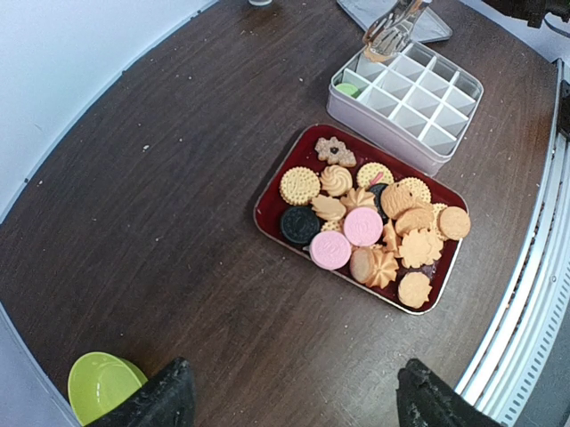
open gripper how much for the tan cookie @ (299, 186)? In centimeters, please. Tell me briefly.
Answer:
Something like 4.8 centimeters.
Need depth of the red tray @ (270, 206) from the camera. In centimeters, please. Tell me briefly.
Answer:
35.5 centimeters, roughly.
Find the depth of the tan cookie @ (299, 186). In centimeters, please. Tell me briefly.
Answer:
35.4 centimeters from the camera.
